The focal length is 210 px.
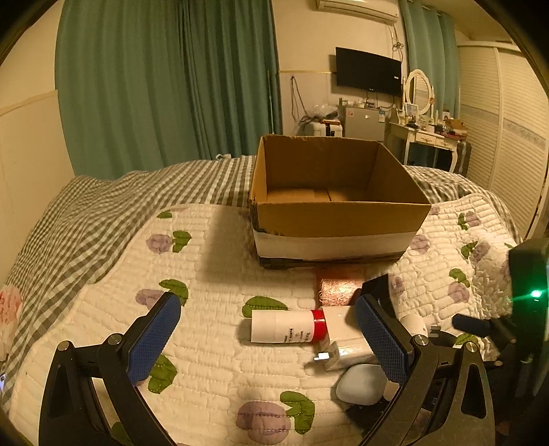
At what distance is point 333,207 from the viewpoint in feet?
0.663

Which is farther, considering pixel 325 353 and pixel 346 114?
pixel 346 114

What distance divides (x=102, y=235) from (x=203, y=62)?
2.237 metres

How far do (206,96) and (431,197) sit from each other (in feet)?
7.281

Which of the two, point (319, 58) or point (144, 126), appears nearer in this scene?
point (144, 126)

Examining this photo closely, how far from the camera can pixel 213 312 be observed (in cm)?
22.7

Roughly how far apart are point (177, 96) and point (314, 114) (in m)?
1.289

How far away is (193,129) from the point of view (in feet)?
6.440

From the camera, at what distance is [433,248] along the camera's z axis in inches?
10.88

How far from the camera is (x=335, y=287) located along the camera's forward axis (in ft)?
0.830

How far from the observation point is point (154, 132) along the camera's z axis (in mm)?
1266

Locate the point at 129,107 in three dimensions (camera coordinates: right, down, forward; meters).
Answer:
(-0.852, -0.790, 0.928)

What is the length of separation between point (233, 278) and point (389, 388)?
0.726ft

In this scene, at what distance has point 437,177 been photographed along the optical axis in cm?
44.4

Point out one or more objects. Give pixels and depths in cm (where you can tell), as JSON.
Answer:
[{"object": "red band", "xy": [319, 326]}, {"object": "pale blue case", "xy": [362, 384], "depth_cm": 14.6}, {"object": "checked blanket", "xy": [85, 219], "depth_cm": 28.6}, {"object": "quilt", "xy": [219, 343], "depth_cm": 19.7}, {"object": "copper-coloured box", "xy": [338, 286], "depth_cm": 25.3}, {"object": "white charger", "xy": [346, 343], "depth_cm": 17.2}]

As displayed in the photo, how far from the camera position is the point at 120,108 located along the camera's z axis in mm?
872

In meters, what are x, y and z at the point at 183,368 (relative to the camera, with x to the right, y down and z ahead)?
(-0.082, 0.133, 0.168)

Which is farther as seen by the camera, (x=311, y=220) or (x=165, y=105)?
(x=165, y=105)
